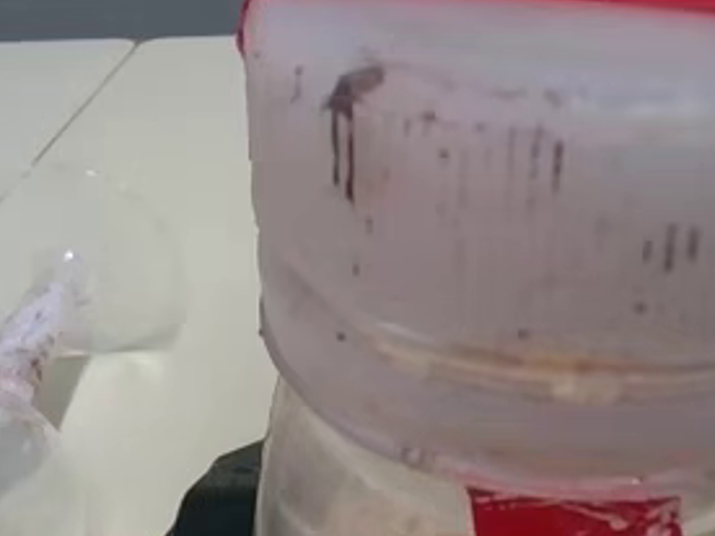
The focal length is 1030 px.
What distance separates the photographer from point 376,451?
0.200 feet

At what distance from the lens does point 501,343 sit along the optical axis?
0.179ft

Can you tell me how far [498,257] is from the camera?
54 millimetres

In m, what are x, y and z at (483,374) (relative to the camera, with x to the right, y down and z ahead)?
(0.007, 0.006, 0.055)

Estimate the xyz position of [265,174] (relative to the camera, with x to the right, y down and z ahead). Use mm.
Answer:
(-5, -5, 60)

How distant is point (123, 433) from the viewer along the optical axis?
30.1cm

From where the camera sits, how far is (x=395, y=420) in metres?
0.058

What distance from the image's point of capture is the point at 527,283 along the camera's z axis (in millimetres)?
53

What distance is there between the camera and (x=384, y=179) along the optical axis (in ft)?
0.180

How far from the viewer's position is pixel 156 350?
336mm

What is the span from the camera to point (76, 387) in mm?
323
